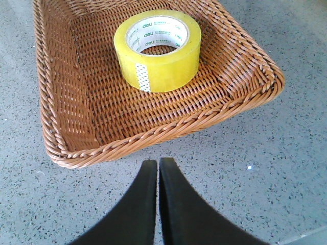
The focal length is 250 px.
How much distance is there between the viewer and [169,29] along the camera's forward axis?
346 millimetres

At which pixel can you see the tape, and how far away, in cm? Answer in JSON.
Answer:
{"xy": [156, 49], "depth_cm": 37.5}

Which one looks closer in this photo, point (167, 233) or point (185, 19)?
point (167, 233)

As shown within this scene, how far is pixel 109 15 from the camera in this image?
1.405 ft

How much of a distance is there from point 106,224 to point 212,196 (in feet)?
0.685

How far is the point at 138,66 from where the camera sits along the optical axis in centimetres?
29.0

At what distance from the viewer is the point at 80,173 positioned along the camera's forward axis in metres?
0.280

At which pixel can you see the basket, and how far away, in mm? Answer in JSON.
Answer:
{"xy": [169, 129], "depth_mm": 226}

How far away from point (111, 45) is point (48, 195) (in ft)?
0.747

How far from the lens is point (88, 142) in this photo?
10.51 inches

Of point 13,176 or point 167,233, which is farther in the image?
point 13,176

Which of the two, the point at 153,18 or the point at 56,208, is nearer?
the point at 56,208

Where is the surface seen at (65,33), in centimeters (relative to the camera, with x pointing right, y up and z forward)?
(-15.1, 11.9, 38.8)

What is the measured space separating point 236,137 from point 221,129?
0.73 inches

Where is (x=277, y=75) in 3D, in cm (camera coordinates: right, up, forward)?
(11.5, 3.6, 25.5)

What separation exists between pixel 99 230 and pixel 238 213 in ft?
0.704

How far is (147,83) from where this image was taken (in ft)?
1.015

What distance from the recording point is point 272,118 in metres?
0.303

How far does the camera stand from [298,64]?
0.350 metres
